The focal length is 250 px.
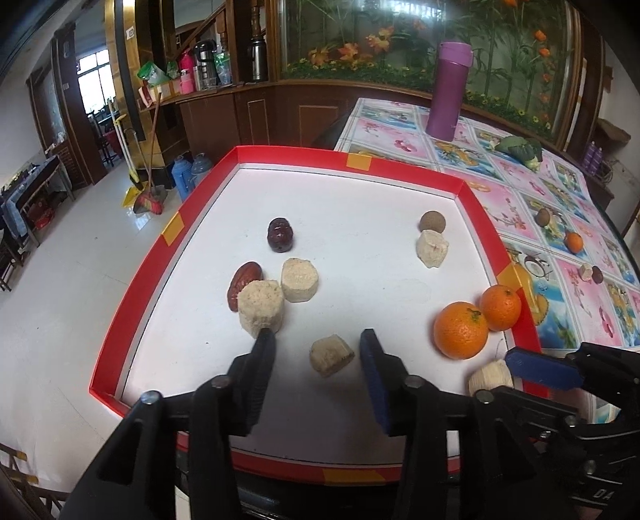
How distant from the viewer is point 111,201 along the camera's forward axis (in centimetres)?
173.2

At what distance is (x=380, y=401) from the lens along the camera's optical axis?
0.250ft

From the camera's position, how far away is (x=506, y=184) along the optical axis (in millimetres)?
304

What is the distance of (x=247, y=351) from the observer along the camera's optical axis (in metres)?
0.127

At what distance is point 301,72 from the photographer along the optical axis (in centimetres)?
105.9

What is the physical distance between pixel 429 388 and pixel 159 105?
6.217 ft

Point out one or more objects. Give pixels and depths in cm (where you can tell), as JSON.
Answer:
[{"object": "red-rimmed tray", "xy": [480, 211], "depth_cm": 20.1}, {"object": "smooth reddish date", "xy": [244, 282]}, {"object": "tall purple flask", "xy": [449, 90], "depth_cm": 32.3}, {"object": "wrinkly dark date", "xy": [281, 234], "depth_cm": 16.5}, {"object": "beige chunk", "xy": [331, 355], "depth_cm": 11.1}, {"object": "brown ball", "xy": [432, 221], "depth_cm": 18.9}]

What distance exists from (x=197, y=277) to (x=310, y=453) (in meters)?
0.131

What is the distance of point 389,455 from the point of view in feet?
0.314

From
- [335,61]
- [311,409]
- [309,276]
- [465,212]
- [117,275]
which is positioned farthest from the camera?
[117,275]

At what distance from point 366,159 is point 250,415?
9.67 inches

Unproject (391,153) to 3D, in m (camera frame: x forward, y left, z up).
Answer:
(0.328, -0.109, 0.175)

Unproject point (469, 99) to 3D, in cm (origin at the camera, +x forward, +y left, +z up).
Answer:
(92.0, -83.4, 94.3)

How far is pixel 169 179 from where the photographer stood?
5.369 feet

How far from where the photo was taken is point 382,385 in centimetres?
7.7

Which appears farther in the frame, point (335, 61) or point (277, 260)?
point (335, 61)

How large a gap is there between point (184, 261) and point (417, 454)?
0.180 metres

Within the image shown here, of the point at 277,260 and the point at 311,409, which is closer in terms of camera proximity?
the point at 311,409
